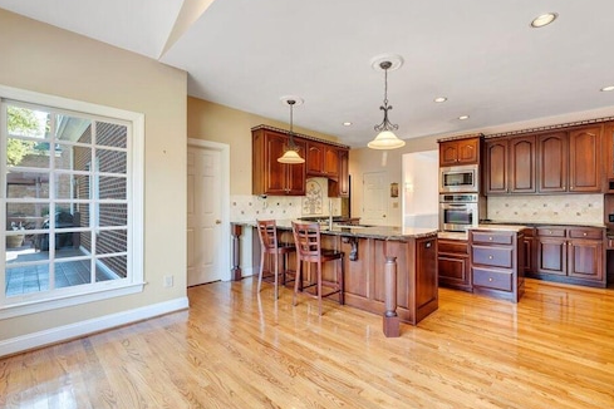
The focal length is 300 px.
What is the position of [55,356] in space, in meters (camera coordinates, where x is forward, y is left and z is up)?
(2.50, 1.94, -1.19)

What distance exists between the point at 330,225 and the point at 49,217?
2.69 m

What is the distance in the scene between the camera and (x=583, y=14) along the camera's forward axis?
2147 millimetres

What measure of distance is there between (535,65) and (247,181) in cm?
402

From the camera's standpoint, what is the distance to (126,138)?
3181mm

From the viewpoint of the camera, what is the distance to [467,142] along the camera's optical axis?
488 centimetres

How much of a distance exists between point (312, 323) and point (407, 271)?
1.06 meters

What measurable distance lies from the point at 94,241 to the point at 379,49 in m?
3.23

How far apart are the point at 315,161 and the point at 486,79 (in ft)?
10.2

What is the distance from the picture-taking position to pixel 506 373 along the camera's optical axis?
198 centimetres

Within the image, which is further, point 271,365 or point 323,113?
point 323,113

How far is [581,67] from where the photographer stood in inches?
115

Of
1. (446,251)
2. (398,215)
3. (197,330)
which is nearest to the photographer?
(197,330)

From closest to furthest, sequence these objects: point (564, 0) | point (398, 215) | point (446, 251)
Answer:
1. point (564, 0)
2. point (446, 251)
3. point (398, 215)

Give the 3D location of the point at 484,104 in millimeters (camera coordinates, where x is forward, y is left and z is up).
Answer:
(4128, -2534, 1414)

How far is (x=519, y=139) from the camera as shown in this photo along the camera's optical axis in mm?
4605

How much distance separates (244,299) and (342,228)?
4.92 ft

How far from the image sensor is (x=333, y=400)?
70.5 inches

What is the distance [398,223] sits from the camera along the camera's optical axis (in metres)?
6.36

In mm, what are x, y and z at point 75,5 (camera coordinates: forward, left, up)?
(2633, 1851, 1610)

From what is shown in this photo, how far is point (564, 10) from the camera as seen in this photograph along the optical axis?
2.12m

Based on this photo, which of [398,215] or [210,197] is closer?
[210,197]

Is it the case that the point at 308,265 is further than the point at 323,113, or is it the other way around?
the point at 323,113
